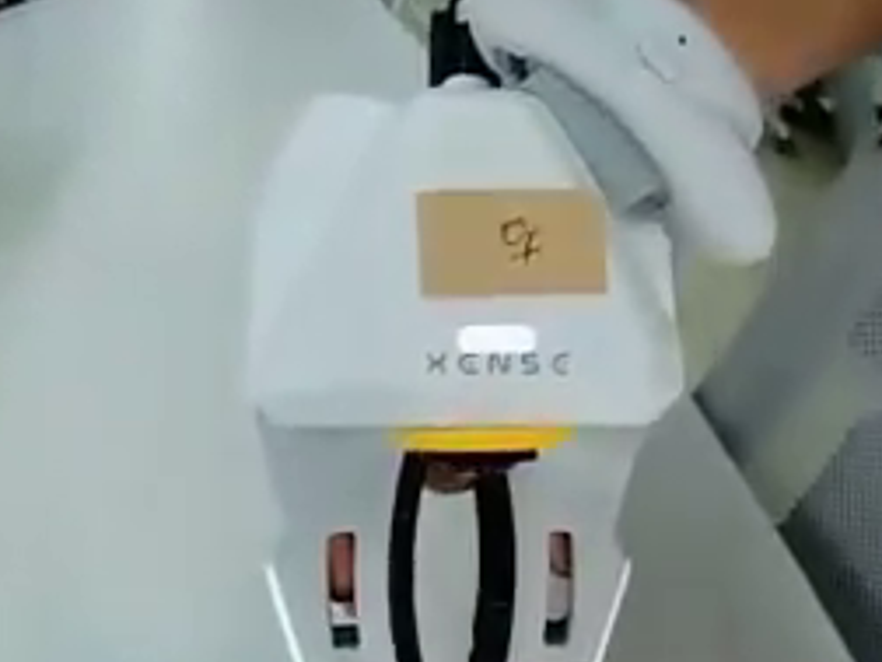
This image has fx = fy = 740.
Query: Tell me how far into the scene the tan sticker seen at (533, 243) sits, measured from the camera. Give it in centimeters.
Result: Depth: 10.0 cm.
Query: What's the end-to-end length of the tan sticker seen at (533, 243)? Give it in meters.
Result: Estimated 0.025 m.
